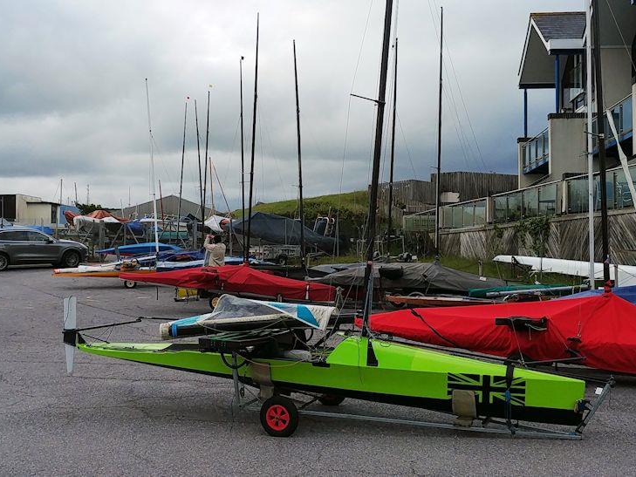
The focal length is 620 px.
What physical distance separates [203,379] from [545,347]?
187 inches

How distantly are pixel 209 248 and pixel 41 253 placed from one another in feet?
38.2

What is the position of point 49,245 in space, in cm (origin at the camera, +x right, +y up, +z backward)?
(-1141, -30, -2648)

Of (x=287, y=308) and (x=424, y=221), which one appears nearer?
(x=287, y=308)

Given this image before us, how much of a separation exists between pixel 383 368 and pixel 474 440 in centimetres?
115

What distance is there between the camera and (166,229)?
36469 mm

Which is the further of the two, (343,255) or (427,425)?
(343,255)

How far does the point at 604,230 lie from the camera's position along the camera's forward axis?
11926 mm

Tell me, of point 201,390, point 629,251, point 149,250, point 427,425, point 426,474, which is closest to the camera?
point 426,474

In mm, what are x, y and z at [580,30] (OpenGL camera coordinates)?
(12833, 10148, -30577)

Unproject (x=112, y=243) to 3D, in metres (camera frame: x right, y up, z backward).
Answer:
(-11.41, -0.29, -34.58)

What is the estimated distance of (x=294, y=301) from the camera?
1555cm

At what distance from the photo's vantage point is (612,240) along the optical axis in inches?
669

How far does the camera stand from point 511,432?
6143 mm

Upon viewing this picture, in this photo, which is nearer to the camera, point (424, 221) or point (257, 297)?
point (257, 297)

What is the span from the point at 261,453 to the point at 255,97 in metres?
20.7

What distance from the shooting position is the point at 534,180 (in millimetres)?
32133

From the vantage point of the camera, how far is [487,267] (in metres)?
23.2

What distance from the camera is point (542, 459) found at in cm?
577

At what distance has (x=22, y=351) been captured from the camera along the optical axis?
33.9 ft

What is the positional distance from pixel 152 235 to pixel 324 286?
22141 millimetres

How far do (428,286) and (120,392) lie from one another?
9.53m

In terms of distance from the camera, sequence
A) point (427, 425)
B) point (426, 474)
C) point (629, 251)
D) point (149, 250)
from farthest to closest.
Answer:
point (149, 250)
point (629, 251)
point (427, 425)
point (426, 474)
